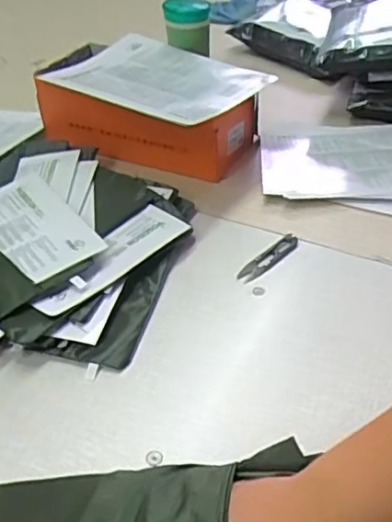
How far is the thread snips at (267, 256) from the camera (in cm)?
74.2
